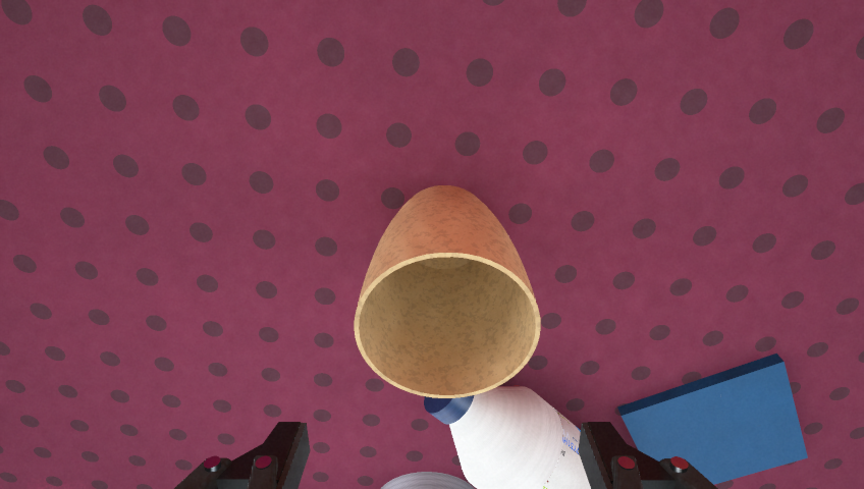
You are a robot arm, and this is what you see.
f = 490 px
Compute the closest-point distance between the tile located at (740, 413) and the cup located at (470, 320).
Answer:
160 millimeters.
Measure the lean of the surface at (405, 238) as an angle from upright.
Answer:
2°.
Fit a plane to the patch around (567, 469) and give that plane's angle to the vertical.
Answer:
42°.
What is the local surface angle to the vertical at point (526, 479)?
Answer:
74°.
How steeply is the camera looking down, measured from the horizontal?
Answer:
60°.
